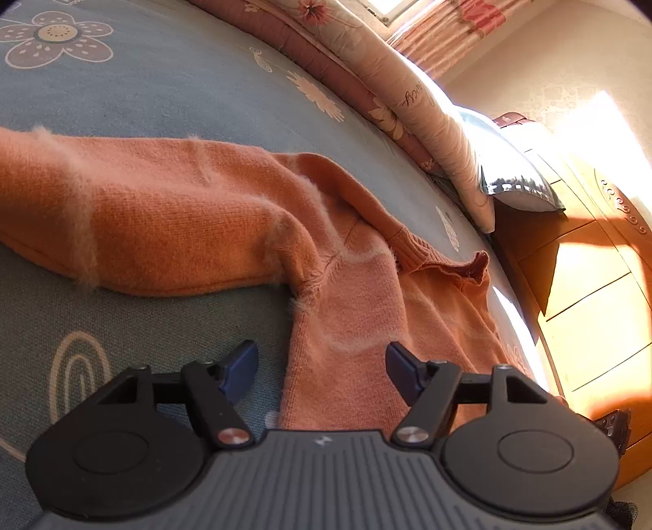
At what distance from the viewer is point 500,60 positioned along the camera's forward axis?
5.087 feet

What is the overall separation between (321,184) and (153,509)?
279 millimetres

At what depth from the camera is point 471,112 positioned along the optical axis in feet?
3.539

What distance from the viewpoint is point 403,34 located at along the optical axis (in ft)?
5.059

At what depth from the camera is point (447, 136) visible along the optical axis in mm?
737

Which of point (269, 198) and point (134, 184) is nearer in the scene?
point (134, 184)

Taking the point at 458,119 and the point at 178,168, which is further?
the point at 458,119

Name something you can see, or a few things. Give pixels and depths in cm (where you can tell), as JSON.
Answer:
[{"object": "pillow", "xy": [509, 179], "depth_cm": 83.0}, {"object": "orange knit sweater", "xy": [346, 294], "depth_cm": 22.3}, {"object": "sleeve", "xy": [135, 220], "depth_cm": 10.2}, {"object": "rolled floral quilt", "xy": [390, 102], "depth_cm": 68.0}, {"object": "blue flowered bedspread", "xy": [135, 89], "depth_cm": 18.4}, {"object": "wooden headboard", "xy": [590, 309]}]

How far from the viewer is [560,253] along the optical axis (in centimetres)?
83.4

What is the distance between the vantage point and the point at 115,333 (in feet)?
0.346

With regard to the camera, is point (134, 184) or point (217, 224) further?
point (217, 224)

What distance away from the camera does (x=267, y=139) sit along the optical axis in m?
0.285

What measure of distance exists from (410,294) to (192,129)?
0.824 feet

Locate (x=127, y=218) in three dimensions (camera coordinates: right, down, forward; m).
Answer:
(-0.076, -0.022, 0.099)

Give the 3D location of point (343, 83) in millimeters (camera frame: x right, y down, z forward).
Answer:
(51, -478, 648)

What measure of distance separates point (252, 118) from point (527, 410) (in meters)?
0.332

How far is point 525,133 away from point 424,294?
149.0 centimetres

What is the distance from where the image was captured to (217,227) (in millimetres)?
140
